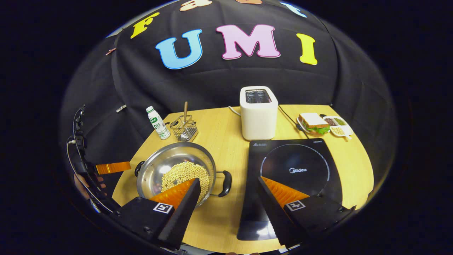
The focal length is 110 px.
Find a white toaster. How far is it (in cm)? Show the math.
Position in the image: (258, 112)
Edge pixels: (240, 113), (277, 112)
Size in the image = √((277 − 240)² + (113 − 112)²) = 37 px
Real size ≈ 12.5 cm
Depth = focal length × real size / size in the image = 110 × 12.5 / 37 = 37.2 cm
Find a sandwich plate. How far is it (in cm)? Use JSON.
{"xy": [313, 123], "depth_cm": 38.4}
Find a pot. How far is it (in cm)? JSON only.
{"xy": [166, 156], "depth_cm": 38.2}
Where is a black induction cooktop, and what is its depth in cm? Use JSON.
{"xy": [293, 173], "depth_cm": 24.4}
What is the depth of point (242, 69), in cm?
60.1
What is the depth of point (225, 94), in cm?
73.0
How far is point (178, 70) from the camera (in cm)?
59.9
